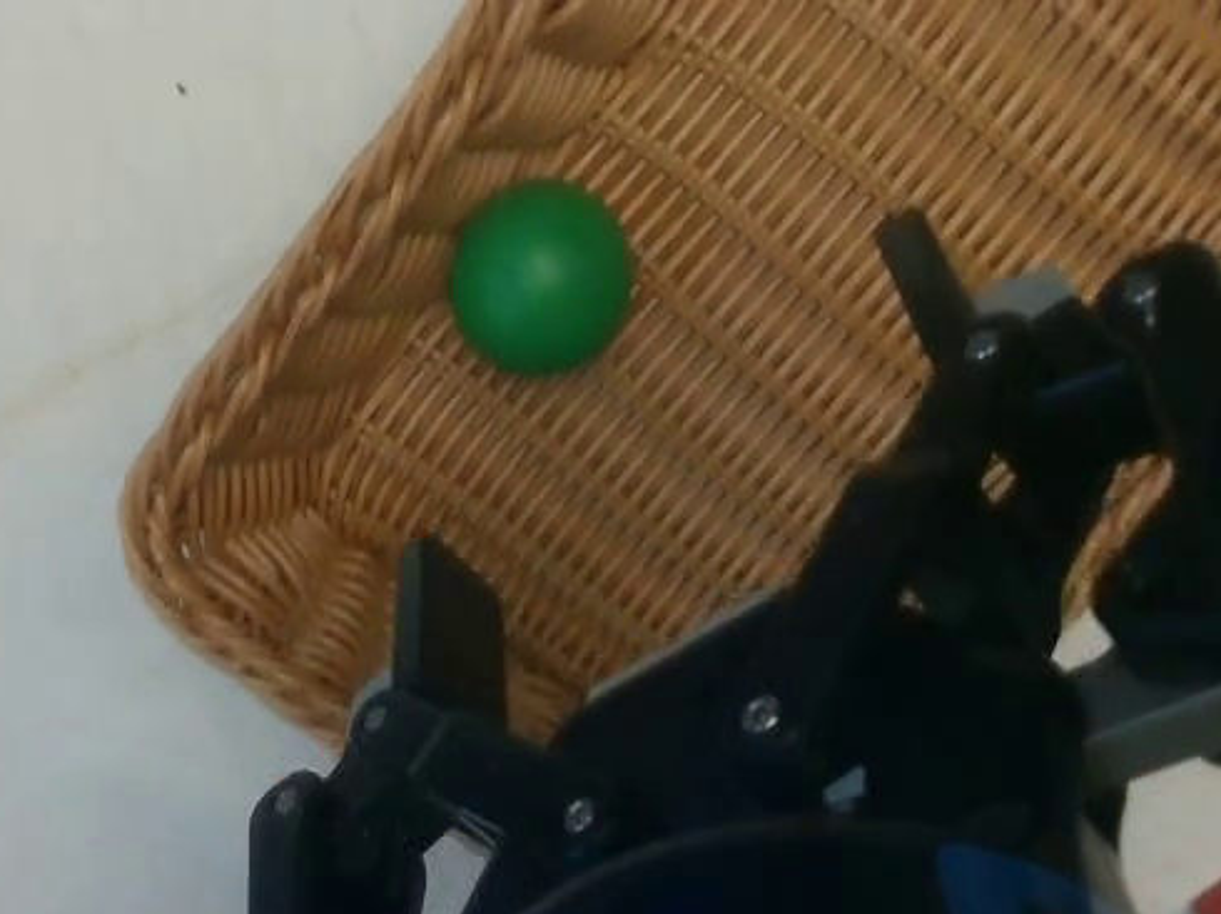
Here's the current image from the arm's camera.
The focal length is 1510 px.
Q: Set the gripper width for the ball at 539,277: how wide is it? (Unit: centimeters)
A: 4.7 centimeters or so.
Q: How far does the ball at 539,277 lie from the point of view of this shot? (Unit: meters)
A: 0.360 meters or so.
